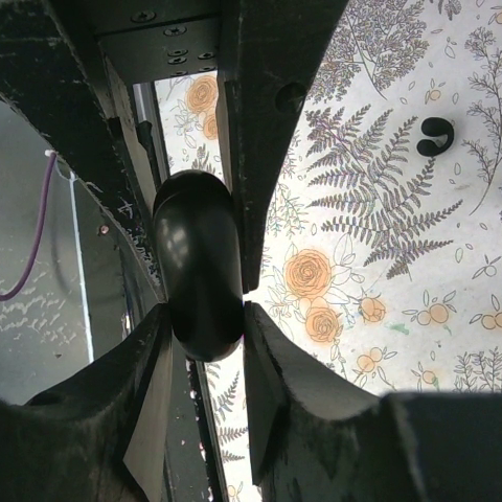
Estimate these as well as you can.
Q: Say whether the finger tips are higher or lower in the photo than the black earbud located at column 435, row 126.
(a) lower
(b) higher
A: a
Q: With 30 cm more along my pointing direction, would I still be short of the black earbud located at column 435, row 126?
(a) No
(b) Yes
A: a
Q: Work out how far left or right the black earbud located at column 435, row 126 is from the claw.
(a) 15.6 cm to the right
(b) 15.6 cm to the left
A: a
